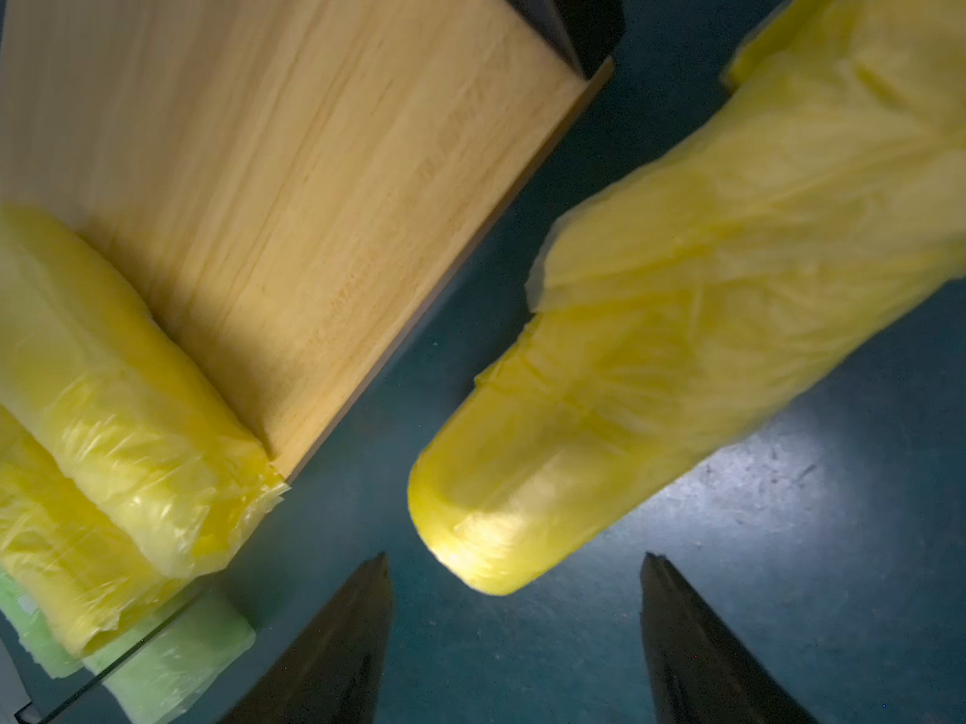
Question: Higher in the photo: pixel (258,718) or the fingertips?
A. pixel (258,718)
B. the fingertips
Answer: B. the fingertips

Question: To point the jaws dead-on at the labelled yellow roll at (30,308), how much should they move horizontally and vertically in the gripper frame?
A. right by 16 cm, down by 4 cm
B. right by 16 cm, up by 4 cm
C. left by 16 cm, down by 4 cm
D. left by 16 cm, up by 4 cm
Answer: D. left by 16 cm, up by 4 cm

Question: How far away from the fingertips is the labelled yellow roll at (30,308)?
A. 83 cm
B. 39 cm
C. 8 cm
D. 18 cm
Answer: D. 18 cm

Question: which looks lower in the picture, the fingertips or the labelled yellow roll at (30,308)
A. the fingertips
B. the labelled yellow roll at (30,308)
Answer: A. the fingertips

